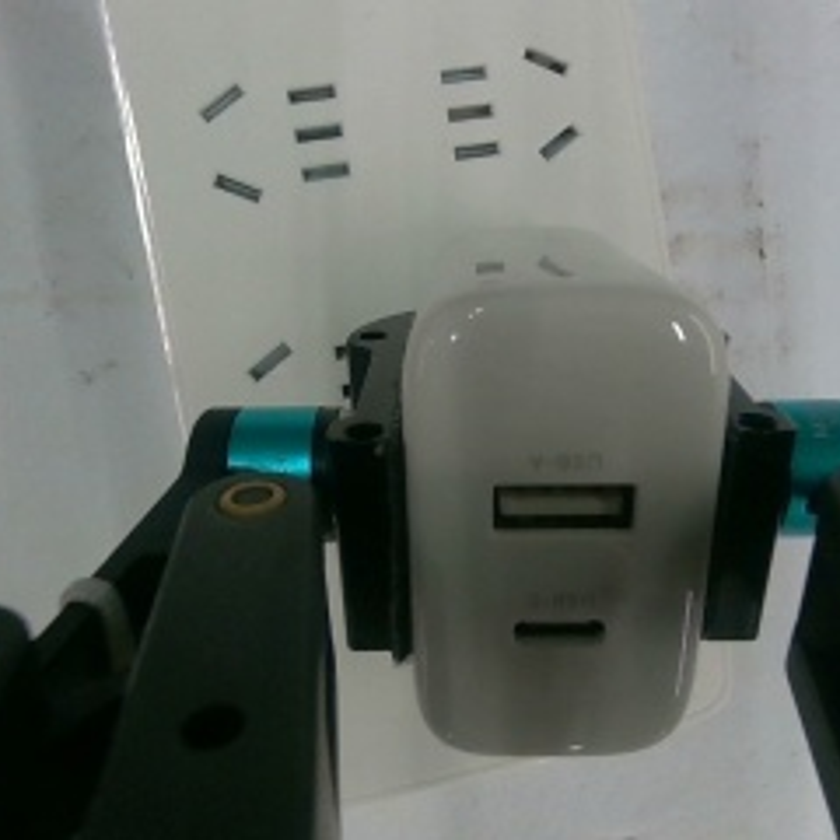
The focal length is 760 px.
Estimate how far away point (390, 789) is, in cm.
12.9
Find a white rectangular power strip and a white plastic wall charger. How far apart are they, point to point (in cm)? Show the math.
White rectangular power strip: pixel (358, 127), depth ≈ 12.4 cm
White plastic wall charger: pixel (565, 376), depth ≈ 7.9 cm
Offset in the image plane ≈ 5.1 cm
Depth offset = 12.4 - 7.9 = 4.5 cm
Straight-line distance = √(offset in the image plane² + depth offset²) = √(5.1² + 4.5²) = 6.8 cm
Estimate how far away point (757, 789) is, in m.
0.171
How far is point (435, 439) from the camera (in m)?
0.081
